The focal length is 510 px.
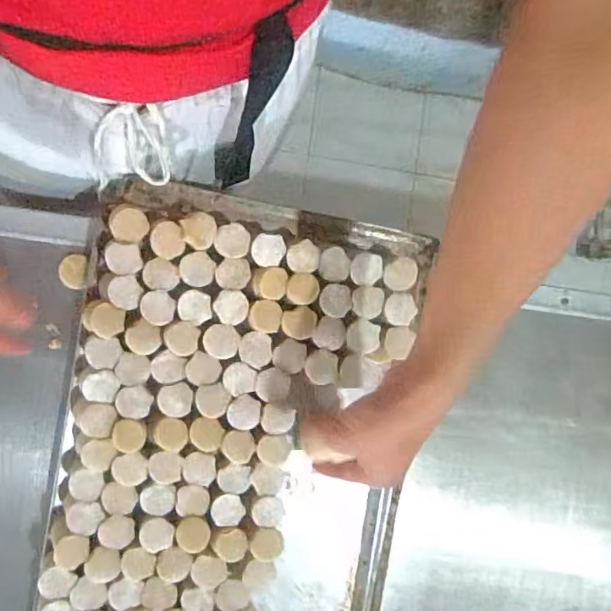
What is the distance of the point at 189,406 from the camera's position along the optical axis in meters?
0.459

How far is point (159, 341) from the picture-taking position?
458 mm

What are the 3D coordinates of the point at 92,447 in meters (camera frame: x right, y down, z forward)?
(-0.193, 0.129, 0.431)

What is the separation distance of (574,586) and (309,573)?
0.316 m

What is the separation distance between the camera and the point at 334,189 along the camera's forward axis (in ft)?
4.525

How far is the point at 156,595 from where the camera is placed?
1.439ft

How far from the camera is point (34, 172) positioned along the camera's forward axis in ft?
1.733

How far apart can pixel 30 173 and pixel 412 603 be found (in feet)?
2.095

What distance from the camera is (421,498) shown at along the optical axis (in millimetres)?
563

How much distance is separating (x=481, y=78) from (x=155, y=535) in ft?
4.146

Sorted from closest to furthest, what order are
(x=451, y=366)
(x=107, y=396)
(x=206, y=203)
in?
(x=451, y=366) < (x=107, y=396) < (x=206, y=203)

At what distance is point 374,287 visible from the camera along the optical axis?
1.679 feet

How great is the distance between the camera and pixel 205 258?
47.2 centimetres

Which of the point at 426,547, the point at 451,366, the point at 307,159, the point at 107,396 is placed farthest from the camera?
the point at 307,159

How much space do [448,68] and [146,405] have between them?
46.56 inches

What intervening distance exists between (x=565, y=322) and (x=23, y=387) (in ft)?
1.972

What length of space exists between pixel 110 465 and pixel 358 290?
0.943 ft

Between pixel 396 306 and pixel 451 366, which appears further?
pixel 396 306

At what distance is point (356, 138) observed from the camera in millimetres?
1389

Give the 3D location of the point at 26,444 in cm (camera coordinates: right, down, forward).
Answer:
(-28.1, 14.0, 46.9)

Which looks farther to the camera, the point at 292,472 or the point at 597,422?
the point at 597,422

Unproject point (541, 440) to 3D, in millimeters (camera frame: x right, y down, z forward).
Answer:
(260, 153, 603)

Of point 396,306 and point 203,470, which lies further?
point 396,306
